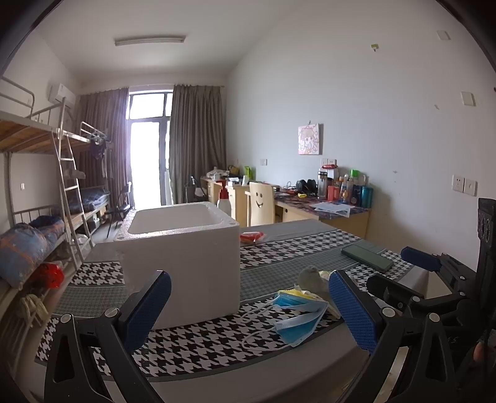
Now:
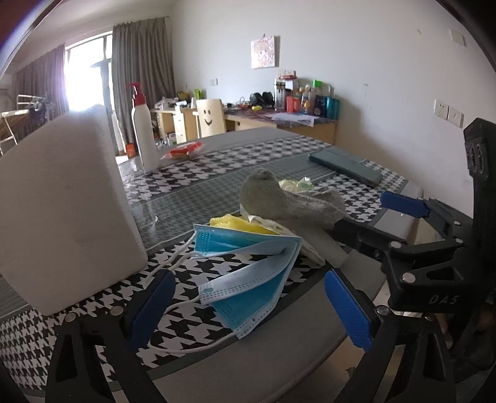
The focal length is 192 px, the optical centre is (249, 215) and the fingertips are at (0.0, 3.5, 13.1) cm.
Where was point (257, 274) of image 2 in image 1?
[304, 319]
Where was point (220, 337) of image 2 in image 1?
[282, 346]
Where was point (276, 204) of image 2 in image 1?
[317, 285]
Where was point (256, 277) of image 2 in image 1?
[304, 320]
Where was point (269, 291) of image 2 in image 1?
[309, 327]
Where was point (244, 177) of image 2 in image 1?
[296, 265]
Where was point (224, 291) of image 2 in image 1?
[287, 326]
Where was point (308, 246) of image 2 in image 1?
[332, 308]
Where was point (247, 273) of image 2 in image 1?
[299, 319]
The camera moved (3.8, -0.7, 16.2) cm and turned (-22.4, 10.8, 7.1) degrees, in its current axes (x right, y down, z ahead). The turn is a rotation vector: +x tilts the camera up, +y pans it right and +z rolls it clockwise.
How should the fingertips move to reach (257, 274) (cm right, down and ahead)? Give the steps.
In image 1: (304, 319)
Lens distortion: too large to triangulate
Depth by eye ≈ 14.8 cm
Right of the camera ≈ 0.6 cm
Down from the camera ≈ 4.7 cm
Offset = (right, down, depth) − fingertips = (0.6, 4.7, 14.8) − (0.0, 3.5, 13.1) = (0.6, 1.2, 1.7) cm
Would the fingertips close on that exact spot? maybe
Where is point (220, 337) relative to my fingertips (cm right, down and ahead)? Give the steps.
In image 1: (282, 346)
Lens distortion: too large to triangulate
Depth by eye ≈ 12.1 cm
Right of the camera ≈ -2.2 cm
Down from the camera ≈ 9.0 cm
Offset = (right, down, depth) − fingertips = (-2.2, 9.0, 12.1) − (0.0, 3.5, 13.1) = (-2.2, 5.5, -1.0) cm
Would the fingertips close on that exact spot? no
